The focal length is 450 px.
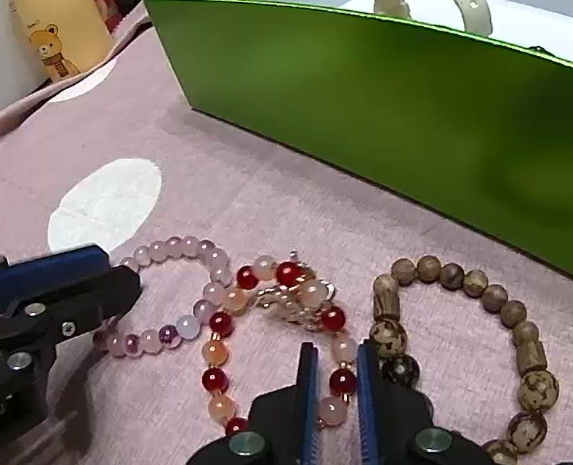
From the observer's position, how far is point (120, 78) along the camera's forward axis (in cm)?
31.9

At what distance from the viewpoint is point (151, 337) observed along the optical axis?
151mm

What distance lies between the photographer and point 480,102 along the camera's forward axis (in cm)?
10.6

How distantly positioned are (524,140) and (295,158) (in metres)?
0.111

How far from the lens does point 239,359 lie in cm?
14.1

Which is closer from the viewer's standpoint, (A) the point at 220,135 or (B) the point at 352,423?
(B) the point at 352,423

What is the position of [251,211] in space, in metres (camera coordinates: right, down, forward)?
(-0.014, -0.008, 0.183)

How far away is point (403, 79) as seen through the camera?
12.2 cm

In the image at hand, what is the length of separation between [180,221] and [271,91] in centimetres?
6.7

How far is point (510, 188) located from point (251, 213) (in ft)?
0.334

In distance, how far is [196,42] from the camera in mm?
193

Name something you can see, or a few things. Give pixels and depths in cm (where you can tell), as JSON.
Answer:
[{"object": "green box", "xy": [493, 134], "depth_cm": 11.0}, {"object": "pale pink bracelet", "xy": [180, 246]}, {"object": "yellow bear-print container", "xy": [60, 17], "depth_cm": 31.6}, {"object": "brown wooden bracelet", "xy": [500, 312]}]

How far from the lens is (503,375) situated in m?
0.113

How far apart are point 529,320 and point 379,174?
7.7cm

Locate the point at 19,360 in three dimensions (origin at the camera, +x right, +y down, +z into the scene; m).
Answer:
(-0.072, 0.033, 0.100)

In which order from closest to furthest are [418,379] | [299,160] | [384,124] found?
[418,379]
[384,124]
[299,160]

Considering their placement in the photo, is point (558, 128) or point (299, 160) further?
point (299, 160)

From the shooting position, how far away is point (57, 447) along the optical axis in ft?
0.442
